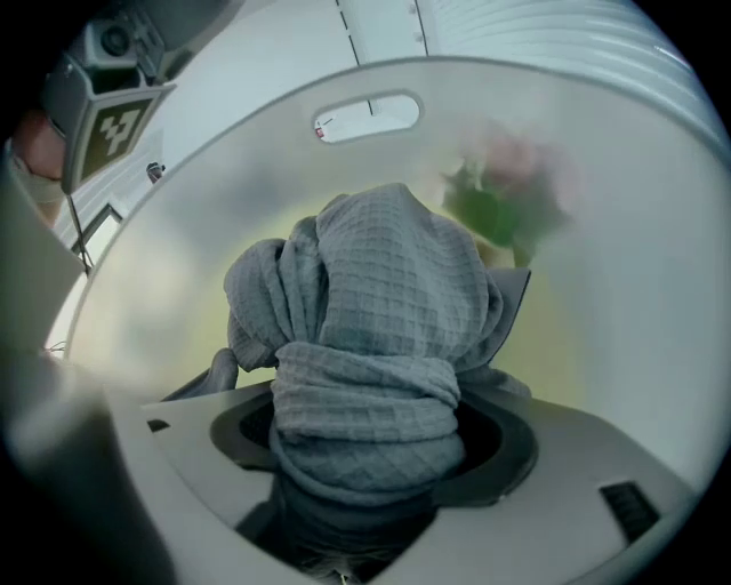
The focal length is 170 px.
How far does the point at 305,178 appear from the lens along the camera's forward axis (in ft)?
1.440
